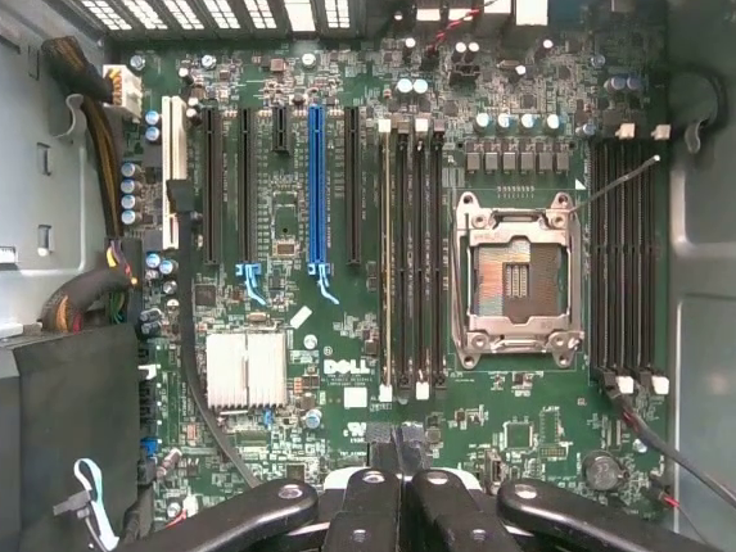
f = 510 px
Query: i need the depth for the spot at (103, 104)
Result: About 0.271 m.
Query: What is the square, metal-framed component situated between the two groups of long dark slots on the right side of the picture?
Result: A CPU socket
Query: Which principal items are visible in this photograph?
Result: Motherboard, expansion slots, memory slots, CPU socket, heatsink, cables, gripper
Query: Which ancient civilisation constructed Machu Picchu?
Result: The Inca civilisation
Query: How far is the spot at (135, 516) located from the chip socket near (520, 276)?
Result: About 0.254 m.
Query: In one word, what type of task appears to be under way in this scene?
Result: Assembly
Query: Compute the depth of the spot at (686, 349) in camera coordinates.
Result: About 0.286 m.
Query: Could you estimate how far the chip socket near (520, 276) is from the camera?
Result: About 0.295 m.
